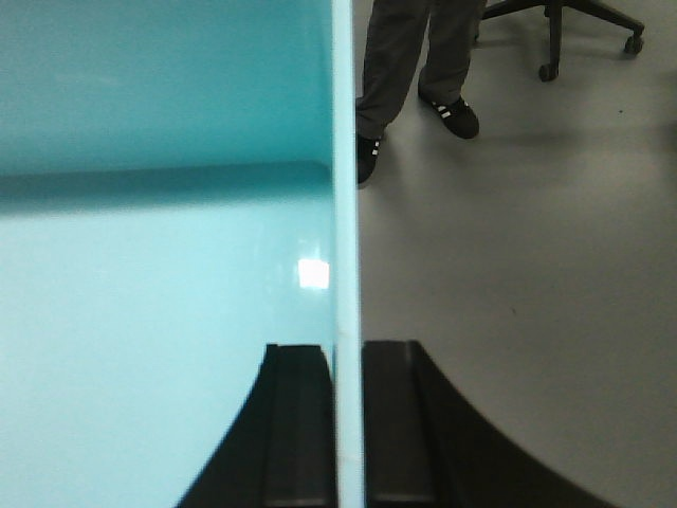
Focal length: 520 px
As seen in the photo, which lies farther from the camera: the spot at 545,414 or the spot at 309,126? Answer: The spot at 545,414
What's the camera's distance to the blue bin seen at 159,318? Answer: 23.0 centimetres
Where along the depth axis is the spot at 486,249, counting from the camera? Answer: 137.4 centimetres
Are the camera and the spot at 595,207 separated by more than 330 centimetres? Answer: Nope
